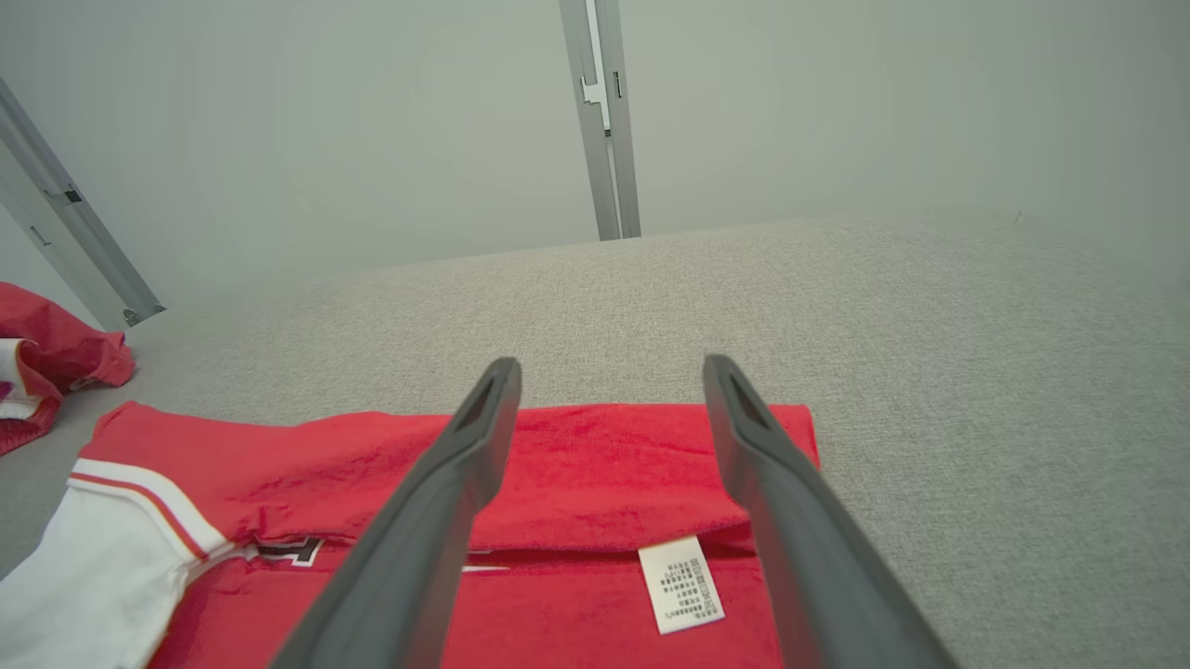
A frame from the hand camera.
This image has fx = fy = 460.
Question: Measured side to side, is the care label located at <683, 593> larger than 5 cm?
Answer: No.

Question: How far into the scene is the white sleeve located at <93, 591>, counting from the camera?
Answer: Roughly 20.6 cm.

